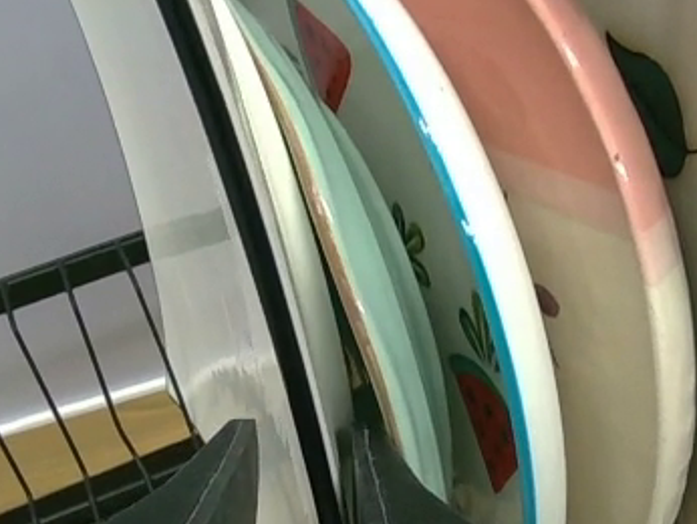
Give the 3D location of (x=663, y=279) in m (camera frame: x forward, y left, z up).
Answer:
(0.137, -0.054, -0.003)

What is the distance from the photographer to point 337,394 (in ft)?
0.413

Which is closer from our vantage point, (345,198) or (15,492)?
(345,198)

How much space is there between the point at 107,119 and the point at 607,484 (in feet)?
1.031

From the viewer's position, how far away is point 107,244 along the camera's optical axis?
0.309m

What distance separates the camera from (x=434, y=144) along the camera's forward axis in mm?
136

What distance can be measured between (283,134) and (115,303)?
376 millimetres

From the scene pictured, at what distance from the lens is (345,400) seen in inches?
5.07

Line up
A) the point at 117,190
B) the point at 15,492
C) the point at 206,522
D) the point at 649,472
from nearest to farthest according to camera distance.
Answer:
the point at 206,522, the point at 649,472, the point at 117,190, the point at 15,492

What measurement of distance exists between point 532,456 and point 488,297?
0.099ft

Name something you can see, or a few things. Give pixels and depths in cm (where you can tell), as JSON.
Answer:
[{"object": "white plate", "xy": [192, 250]}, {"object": "pale green plate", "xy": [361, 250], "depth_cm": 12.9}]

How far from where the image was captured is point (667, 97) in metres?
0.150

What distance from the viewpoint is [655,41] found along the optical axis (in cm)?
15.0

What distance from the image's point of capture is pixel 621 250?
13.9cm

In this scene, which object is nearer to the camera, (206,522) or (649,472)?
(206,522)

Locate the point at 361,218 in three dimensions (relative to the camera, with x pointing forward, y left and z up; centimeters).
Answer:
(13.2, -0.2, 0.7)

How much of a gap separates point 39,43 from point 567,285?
28.8 cm

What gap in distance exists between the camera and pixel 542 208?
15.5cm
